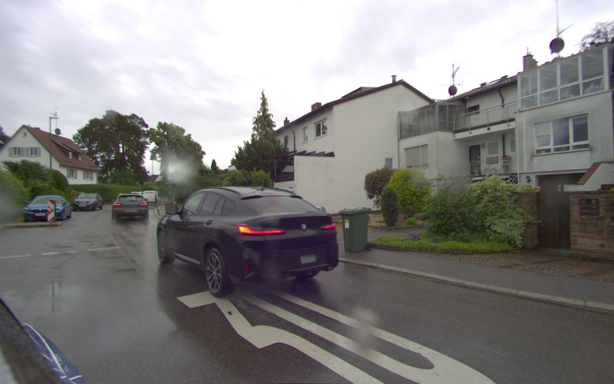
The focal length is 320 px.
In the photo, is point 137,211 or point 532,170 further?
point 137,211

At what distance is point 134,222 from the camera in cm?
1903

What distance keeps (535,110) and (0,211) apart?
93.4ft

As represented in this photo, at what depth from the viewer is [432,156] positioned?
21848 millimetres

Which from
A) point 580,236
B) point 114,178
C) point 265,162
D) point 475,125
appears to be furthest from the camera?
point 114,178

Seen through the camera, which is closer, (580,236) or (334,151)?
(580,236)

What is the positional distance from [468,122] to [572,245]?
55.9 ft

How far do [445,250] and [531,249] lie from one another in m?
2.46

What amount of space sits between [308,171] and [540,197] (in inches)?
561

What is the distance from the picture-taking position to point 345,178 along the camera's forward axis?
2253cm

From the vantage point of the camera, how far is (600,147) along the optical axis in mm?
13800

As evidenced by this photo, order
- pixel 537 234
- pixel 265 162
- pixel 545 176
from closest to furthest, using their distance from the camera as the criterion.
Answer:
pixel 537 234, pixel 545 176, pixel 265 162

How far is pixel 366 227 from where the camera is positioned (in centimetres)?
423

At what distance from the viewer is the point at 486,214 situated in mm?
8887

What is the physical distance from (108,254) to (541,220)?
441 inches

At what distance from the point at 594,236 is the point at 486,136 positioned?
16219 millimetres

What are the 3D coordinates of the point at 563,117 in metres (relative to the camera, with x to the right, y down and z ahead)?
(12.37, -3.35, 15.09)

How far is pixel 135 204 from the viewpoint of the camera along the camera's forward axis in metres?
17.8

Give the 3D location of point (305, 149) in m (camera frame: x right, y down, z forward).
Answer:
(0.25, -3.31, 26.19)

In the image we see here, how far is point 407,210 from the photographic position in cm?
1493

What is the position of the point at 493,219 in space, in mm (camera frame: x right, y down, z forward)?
(5145, 736, 8568)

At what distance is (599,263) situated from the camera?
6.87 metres

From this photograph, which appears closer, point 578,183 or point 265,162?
point 578,183
